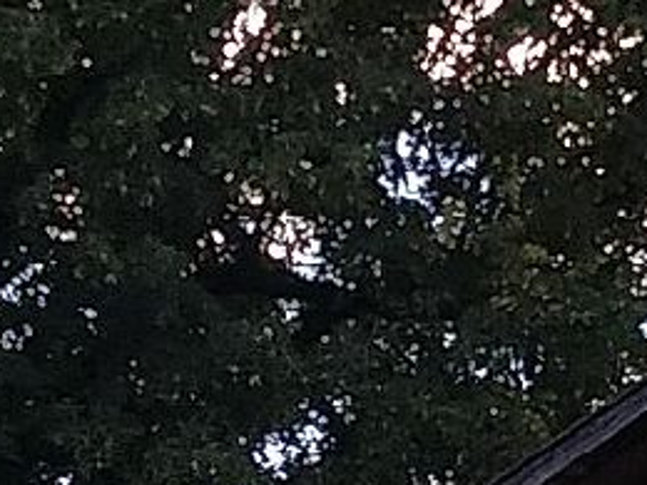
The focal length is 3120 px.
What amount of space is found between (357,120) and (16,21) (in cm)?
189

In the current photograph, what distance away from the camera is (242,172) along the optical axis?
52.4ft

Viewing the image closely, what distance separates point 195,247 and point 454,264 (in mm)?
1401

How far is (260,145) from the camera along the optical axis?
1595 centimetres

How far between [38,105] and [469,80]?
8.13 feet

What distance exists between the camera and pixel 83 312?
54.1 feet

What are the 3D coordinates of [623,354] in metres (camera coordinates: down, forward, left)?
(0.57, 16.02, -1.53)

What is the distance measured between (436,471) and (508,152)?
2201mm

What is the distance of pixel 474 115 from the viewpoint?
16937mm

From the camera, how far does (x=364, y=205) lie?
16241mm

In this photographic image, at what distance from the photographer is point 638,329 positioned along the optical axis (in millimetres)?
16134

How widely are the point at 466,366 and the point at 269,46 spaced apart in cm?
202

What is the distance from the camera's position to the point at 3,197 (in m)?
16.9

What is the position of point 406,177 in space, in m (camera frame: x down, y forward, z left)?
(-0.35, 16.99, -0.45)

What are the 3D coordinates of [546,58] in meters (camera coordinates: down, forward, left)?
(-1.02, 17.32, -1.23)

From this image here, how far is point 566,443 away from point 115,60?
612 cm

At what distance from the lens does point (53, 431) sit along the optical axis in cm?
1590

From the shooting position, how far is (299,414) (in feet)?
52.8
